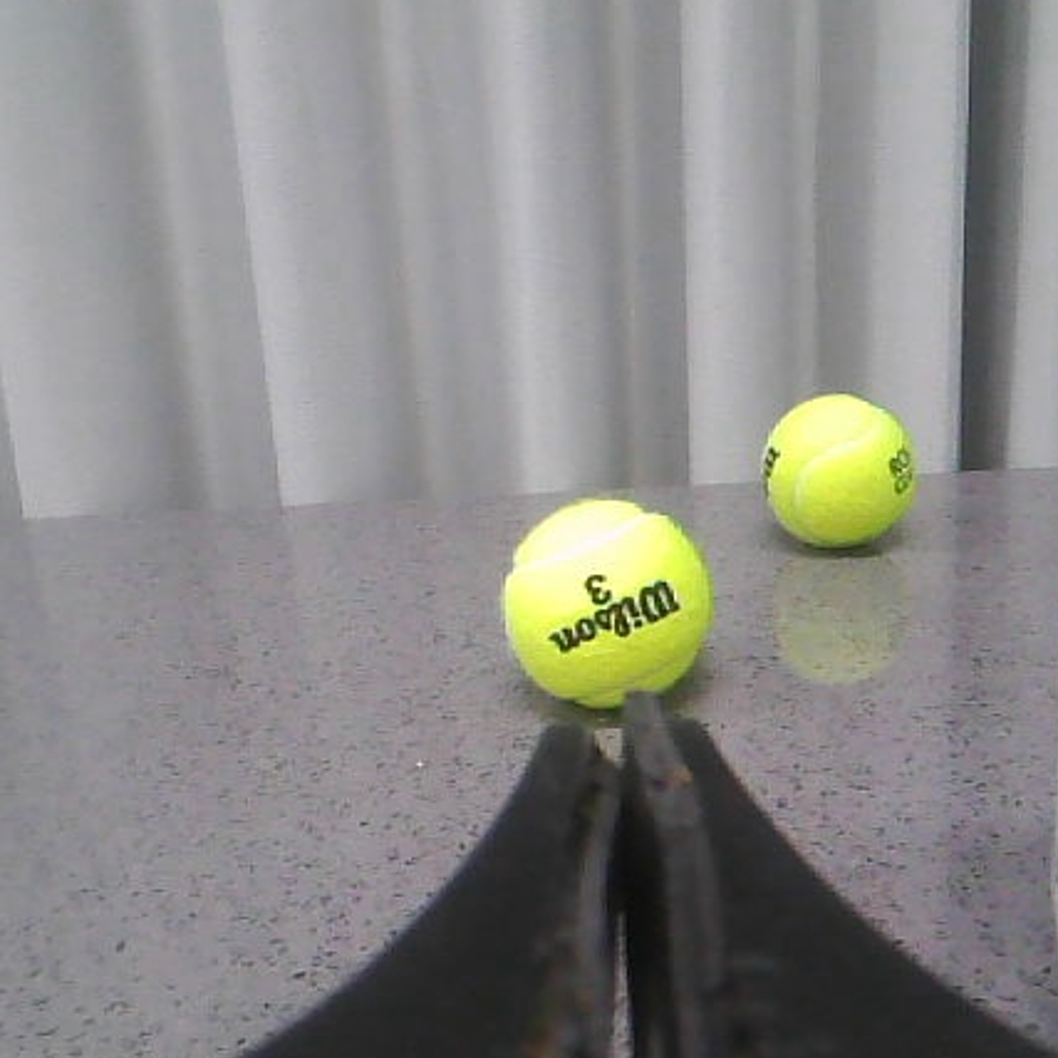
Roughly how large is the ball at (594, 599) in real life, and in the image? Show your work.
Real span ≈ 6.5 cm
Endpoints: (510, 571), (705, 636)
Apparent span = √((705 − 510)² + (636 − 571)²) = 206 px
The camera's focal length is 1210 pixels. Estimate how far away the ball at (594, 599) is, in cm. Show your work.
Depth = focal length × real span ÷ apparent span = 1210 × 6.5 ÷ 206 = 38.2 cm
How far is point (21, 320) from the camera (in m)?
0.634
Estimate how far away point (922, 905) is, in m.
0.288
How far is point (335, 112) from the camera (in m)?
0.627
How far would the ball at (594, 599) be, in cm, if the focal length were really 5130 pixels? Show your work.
Depth = focal length × real span ÷ apparent span = 5130 × 6.5 ÷ 206 = 161.9 cm
